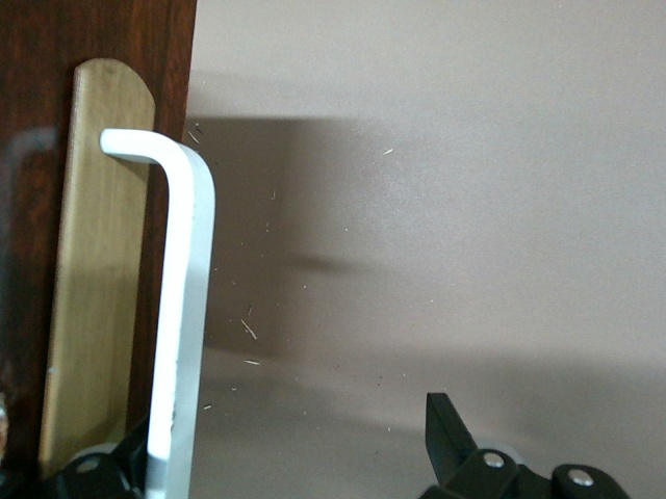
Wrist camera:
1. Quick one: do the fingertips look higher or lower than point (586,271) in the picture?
Lower.
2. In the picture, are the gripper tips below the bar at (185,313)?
Yes.
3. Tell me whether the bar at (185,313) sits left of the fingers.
Yes.
